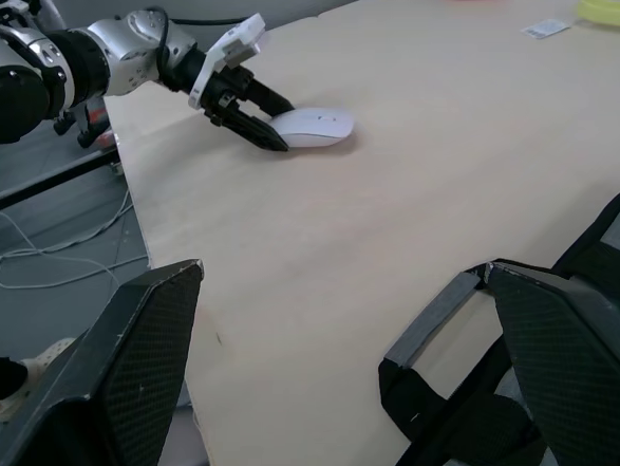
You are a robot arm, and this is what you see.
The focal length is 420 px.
| point 290,193 observed depth | 397 mm |
| farther of point 359,415 and point 284,242 | point 284,242 |
| point 187,166 depth value | 453 mm |
| point 601,303 camera range | 72 mm |
| 3D distance between point 173,205 and point 359,415 | 270 mm |
| point 173,205 camera depth | 410 mm |
| estimated depth of point 405,402 | 244 mm |
| point-to-point distance point 601,303–point 187,166 | 432 mm |
